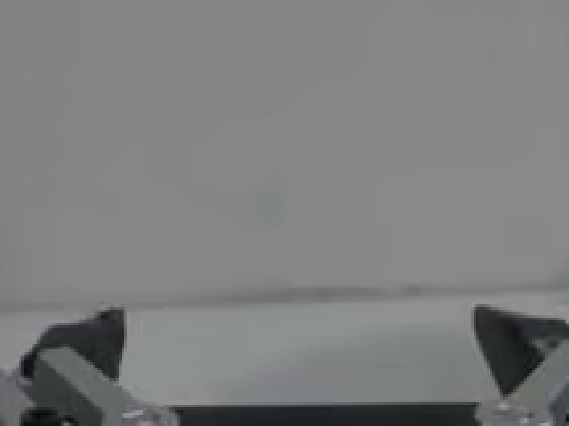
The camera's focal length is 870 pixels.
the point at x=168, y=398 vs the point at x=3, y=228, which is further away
the point at x=3, y=228
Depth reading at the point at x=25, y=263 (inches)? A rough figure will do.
25 inches
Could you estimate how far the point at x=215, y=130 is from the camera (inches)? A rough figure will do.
24 inches
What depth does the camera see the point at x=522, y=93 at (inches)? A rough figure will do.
24 inches
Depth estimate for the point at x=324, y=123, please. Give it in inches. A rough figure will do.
24 inches
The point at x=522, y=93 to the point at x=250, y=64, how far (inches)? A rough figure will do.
7 inches
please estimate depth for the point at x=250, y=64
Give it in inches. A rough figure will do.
23 inches
